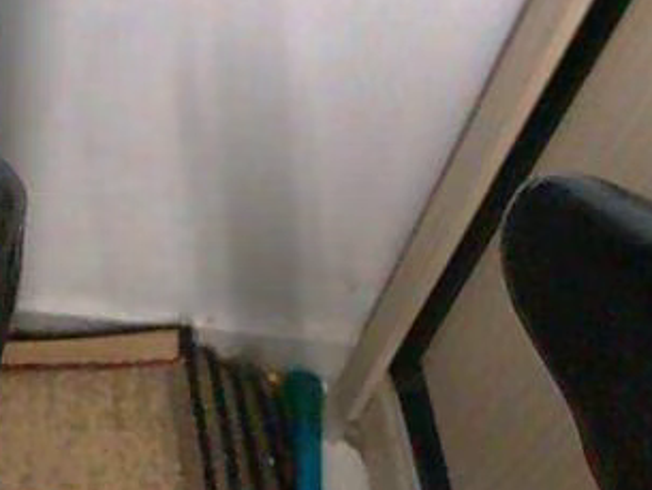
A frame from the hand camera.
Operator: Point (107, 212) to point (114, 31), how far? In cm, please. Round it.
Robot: 20 cm.
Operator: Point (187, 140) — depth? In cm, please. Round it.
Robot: 74 cm.
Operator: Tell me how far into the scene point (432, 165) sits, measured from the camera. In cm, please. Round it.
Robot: 80 cm.
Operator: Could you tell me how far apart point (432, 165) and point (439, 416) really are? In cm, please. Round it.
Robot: 23 cm.
